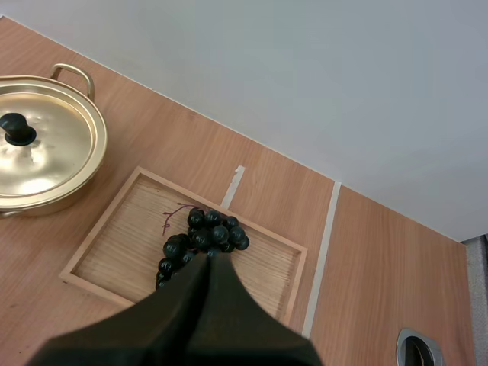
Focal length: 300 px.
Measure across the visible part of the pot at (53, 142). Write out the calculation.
Real size ≈ 17.6 cm
Opposite edges: (53, 66), (53, 211)
Apparent size = 211 − 66 = 145 px
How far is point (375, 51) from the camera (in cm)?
31.9
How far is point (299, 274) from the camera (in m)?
0.394
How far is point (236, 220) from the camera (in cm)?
38.0
